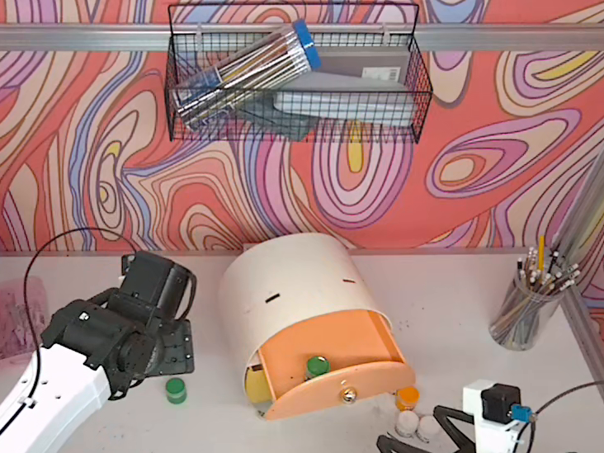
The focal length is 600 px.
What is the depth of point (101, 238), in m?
1.235
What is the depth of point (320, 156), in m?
1.106
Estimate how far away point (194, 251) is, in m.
1.264
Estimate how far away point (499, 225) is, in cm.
123.0
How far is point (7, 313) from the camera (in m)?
1.116
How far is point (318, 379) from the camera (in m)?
0.752
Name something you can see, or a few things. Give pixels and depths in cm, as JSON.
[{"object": "pencil holder cup", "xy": [541, 278], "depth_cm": 96.5}]
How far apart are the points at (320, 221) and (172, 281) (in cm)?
65.9
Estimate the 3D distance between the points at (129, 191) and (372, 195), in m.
0.466
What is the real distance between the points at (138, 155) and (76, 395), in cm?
69.8
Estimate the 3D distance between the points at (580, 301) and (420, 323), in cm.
36.3
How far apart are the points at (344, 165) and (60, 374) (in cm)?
76.7
